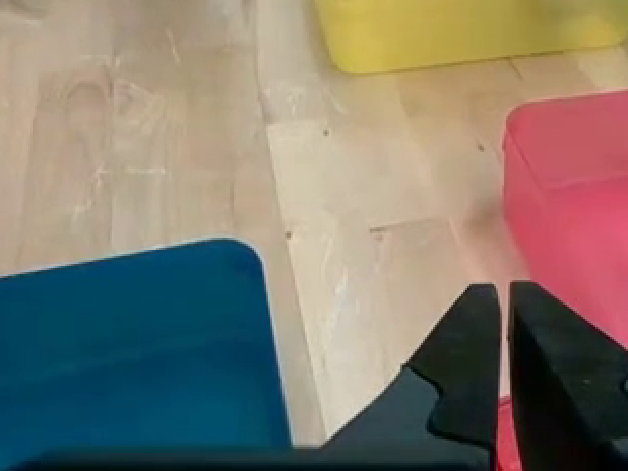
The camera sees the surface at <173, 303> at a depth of 32.6 cm.
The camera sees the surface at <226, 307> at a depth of 33.2 cm.
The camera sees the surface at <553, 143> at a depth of 36.5 cm.
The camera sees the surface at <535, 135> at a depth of 35.8 cm.
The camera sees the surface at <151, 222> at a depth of 39.8 cm.
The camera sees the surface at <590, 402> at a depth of 6.4 cm.
